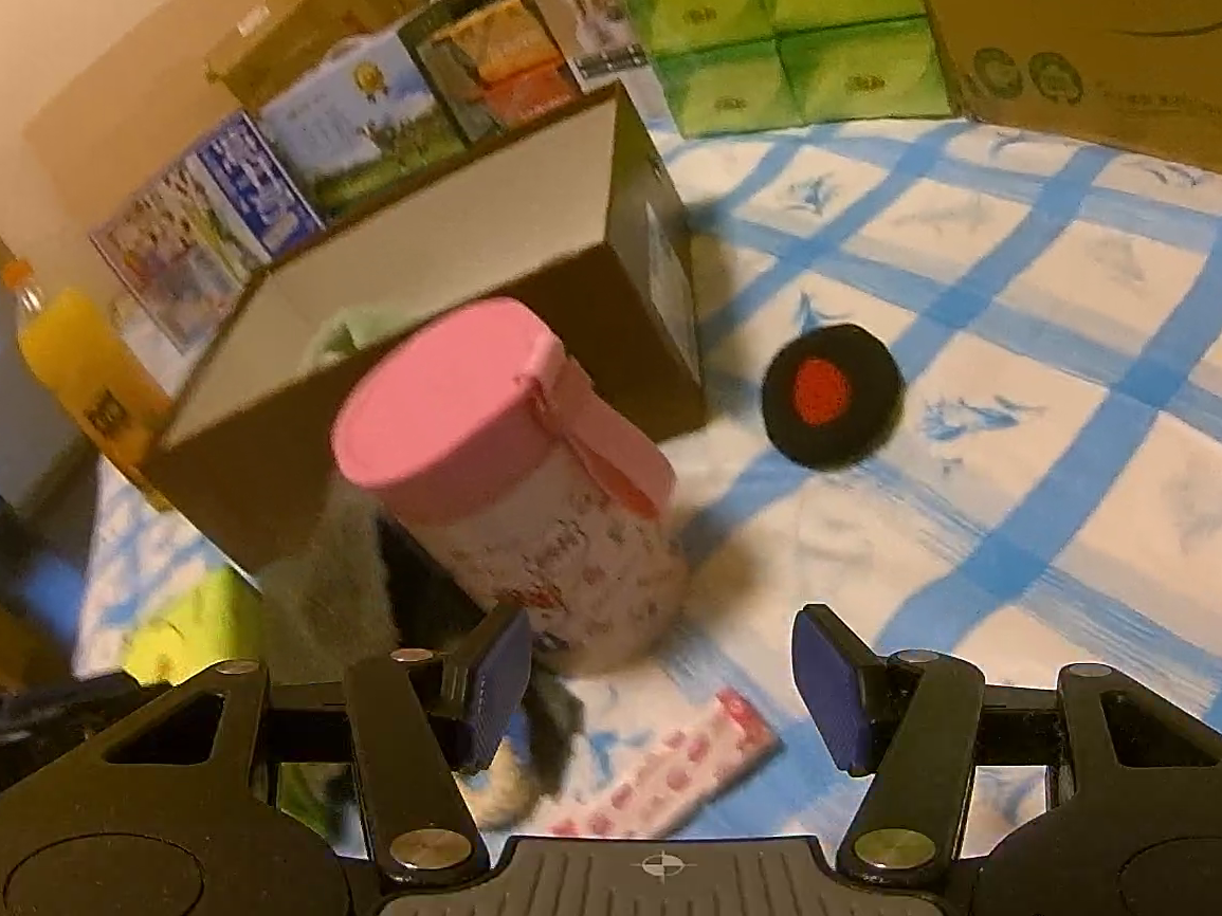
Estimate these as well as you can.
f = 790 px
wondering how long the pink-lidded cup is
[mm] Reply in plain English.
Probably 159 mm.

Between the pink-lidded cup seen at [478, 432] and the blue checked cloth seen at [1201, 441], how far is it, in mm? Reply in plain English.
Just about 277 mm.

